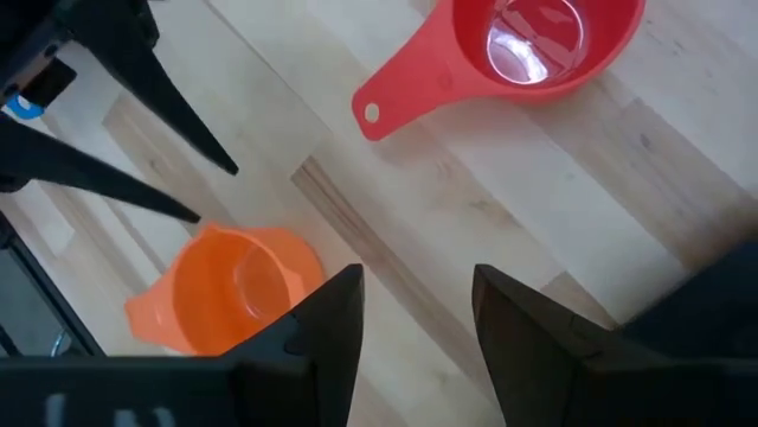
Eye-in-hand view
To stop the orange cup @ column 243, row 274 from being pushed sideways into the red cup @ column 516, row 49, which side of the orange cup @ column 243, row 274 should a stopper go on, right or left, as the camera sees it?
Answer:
right
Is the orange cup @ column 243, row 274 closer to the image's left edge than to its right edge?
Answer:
yes
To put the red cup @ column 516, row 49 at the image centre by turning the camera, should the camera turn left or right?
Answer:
right
